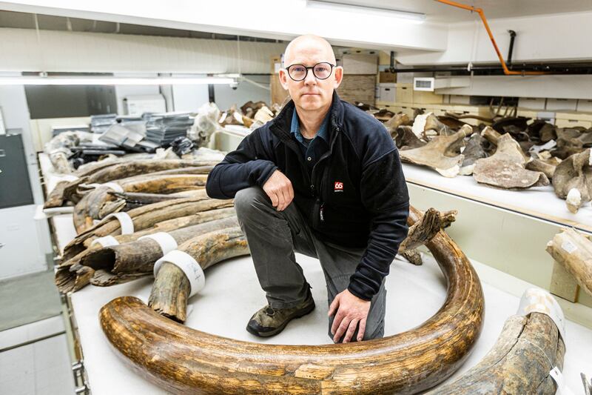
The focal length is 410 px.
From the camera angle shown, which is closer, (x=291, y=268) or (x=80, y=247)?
(x=291, y=268)

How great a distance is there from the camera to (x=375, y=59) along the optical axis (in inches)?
236

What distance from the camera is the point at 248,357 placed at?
135cm

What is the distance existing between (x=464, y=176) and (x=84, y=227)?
8.46ft

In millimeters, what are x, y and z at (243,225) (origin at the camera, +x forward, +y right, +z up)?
(1723, -223, -119)

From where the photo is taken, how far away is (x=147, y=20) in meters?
2.90

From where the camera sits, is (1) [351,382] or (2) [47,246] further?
(2) [47,246]

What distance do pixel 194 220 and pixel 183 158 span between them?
7.71 ft

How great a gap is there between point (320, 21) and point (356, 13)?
40 centimetres

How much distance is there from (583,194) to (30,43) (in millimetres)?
5458

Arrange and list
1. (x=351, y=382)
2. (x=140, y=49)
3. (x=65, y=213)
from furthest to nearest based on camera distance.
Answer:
(x=140, y=49) > (x=65, y=213) > (x=351, y=382)

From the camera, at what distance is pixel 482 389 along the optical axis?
1.14 meters

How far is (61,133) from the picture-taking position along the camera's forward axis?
544 centimetres

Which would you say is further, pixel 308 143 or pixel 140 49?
pixel 140 49

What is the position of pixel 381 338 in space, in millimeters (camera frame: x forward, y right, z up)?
(1480, 310, -510)

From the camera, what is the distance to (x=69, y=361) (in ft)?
14.0

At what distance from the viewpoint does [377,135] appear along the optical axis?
1515 mm

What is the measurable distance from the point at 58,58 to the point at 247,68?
257 cm

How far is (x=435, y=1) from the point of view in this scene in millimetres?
3568

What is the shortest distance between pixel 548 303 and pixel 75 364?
202cm

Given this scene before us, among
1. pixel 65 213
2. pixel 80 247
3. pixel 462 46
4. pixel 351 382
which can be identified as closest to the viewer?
pixel 351 382

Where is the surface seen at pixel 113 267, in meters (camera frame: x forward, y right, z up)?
(1.91, -0.85, -0.33)

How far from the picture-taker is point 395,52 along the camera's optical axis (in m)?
5.15
